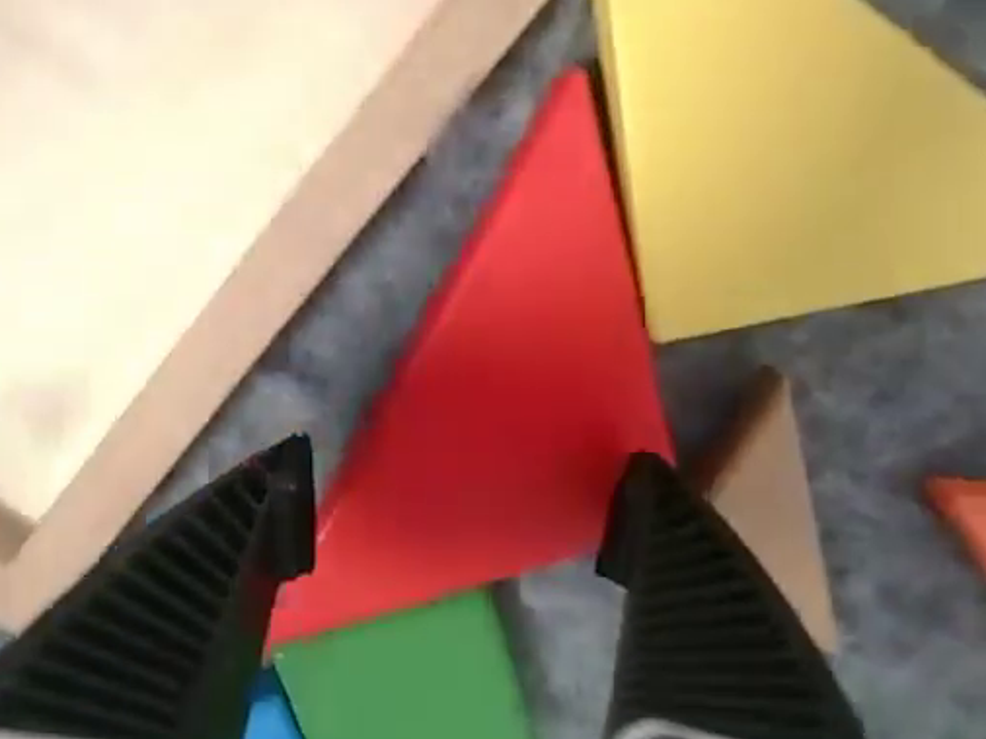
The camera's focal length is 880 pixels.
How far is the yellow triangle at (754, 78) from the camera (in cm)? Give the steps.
Actual size ≈ 3.9 cm
Edges: (610, 102), (928, 51)
Size in pixels = √((928 - 610)² + (102 - 51)²) = 322 px
Distance from the camera = focal length · actual size / size in pixels = 880 · 3.9 / 322 = 10.7 cm
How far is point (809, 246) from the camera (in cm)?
11.6
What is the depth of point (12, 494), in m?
0.135
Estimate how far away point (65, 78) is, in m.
0.117
